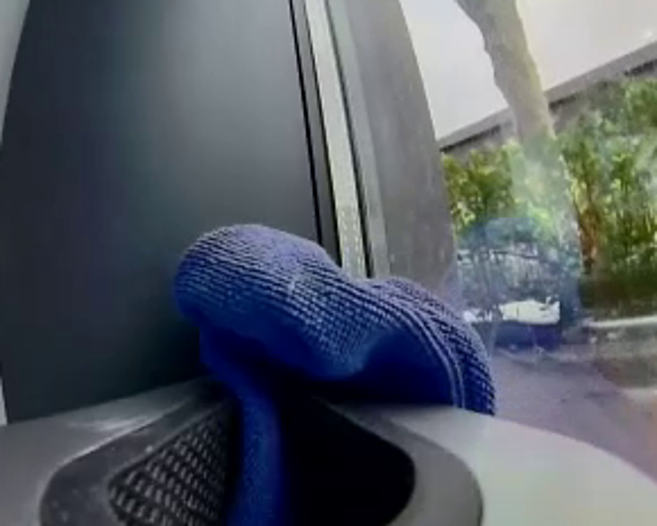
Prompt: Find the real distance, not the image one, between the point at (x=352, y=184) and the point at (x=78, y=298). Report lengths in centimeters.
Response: About 10.5 cm.

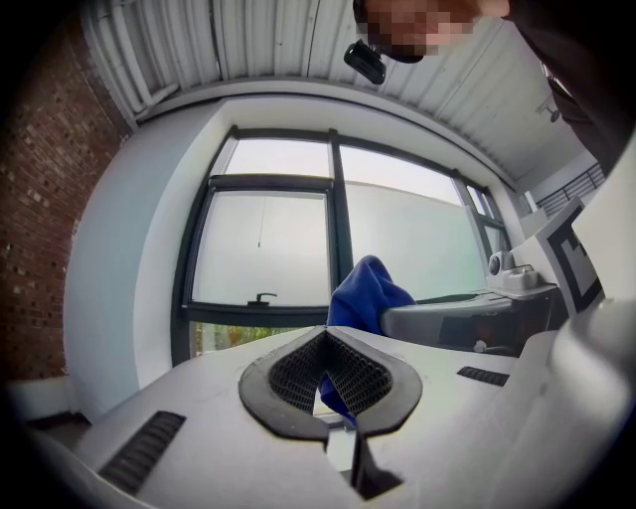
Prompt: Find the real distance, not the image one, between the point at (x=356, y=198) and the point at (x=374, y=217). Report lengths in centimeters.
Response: About 18.8 cm.

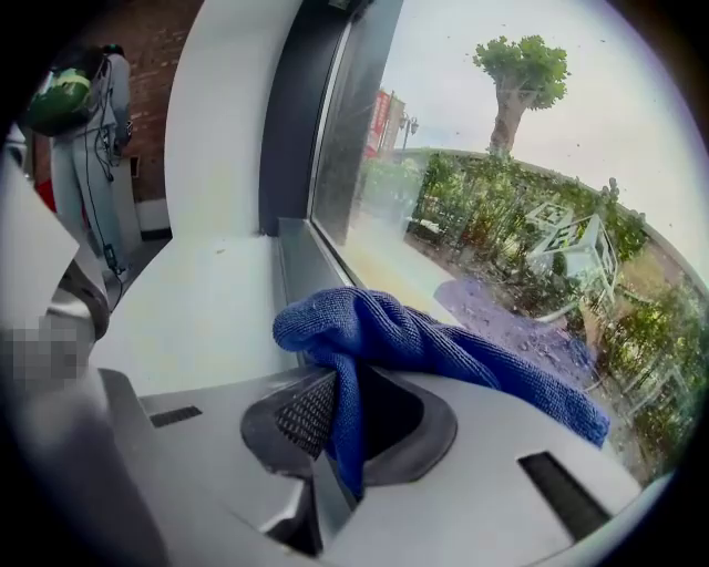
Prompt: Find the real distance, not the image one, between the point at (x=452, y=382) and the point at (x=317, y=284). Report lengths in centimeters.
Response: About 16.9 cm.

